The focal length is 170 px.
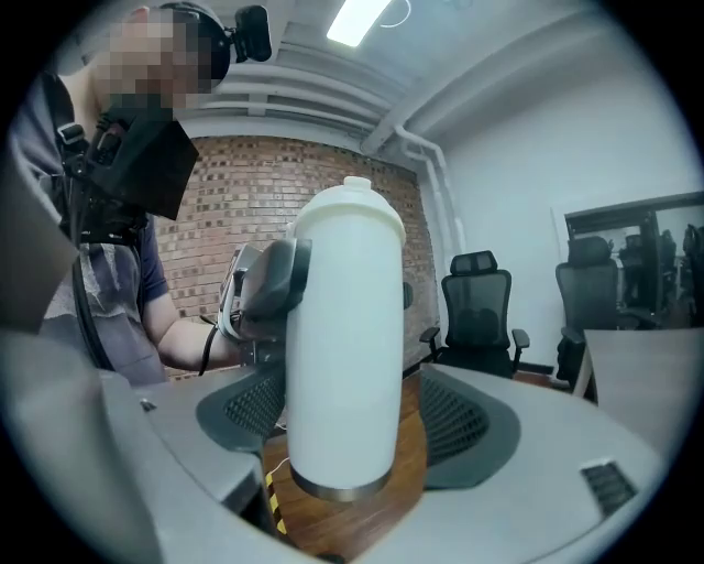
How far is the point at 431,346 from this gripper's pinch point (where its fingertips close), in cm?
119.7

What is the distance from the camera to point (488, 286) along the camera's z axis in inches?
38.55

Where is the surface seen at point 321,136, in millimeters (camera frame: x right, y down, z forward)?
(-271, -1339, 1258)

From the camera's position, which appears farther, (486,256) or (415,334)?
(415,334)

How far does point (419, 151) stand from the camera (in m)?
1.412

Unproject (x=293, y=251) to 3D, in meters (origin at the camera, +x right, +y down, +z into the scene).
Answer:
(-0.027, -0.013, 0.075)

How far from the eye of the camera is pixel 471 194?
4.350 feet

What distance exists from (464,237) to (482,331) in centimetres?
83.5

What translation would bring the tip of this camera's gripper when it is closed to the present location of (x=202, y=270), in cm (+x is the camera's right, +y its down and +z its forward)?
(-90.5, -10.6, 71.7)

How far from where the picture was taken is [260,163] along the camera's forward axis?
39.86 inches

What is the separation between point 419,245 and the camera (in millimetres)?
1749

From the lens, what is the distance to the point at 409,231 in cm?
168.8

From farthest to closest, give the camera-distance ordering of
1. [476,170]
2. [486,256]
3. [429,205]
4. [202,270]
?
[429,205] > [476,170] > [486,256] > [202,270]

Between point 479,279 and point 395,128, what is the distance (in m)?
1.398

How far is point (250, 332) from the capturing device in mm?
137

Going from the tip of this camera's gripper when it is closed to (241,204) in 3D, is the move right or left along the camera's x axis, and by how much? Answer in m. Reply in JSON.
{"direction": "left", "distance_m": 0.734}

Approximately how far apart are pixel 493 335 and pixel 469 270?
0.507 metres

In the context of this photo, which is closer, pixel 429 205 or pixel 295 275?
pixel 295 275

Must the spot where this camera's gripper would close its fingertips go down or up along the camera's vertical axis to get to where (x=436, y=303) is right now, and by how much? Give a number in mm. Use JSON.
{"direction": "down", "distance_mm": 237}

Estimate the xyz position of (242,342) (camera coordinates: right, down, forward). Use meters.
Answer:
(-0.107, 0.062, 0.141)

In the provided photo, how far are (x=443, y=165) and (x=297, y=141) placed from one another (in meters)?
1.379

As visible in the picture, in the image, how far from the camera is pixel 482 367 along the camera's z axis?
31.72 inches

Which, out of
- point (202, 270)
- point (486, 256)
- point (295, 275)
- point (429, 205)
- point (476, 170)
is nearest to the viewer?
point (295, 275)

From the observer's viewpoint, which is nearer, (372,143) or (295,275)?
(295,275)

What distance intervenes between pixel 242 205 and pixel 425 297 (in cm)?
187.6

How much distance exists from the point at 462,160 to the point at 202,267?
2430 millimetres

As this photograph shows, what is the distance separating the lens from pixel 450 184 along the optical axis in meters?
1.322
